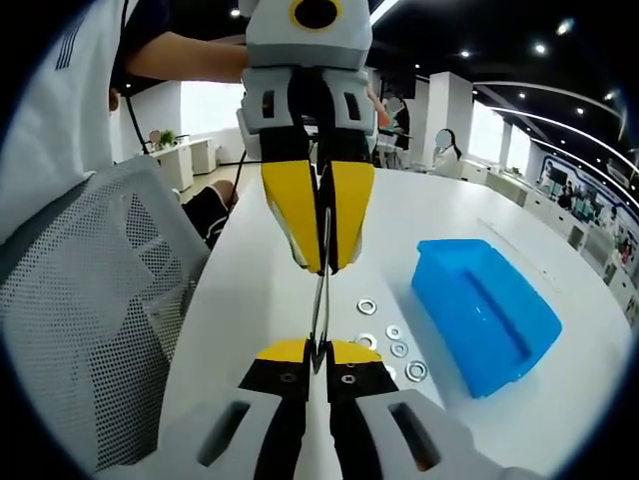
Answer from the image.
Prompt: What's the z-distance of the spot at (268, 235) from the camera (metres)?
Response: Estimated at 0.301m.

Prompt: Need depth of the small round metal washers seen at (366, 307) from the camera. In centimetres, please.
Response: That's 19.7cm.

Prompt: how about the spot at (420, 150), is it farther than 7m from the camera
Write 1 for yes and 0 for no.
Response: 0

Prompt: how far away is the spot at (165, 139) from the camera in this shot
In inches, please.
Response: Roughly 97.1in.

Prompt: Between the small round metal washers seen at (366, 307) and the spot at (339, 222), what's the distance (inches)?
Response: I get 5.4in.

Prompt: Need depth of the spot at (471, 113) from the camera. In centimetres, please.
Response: Roughly 290.4cm from the viewpoint.

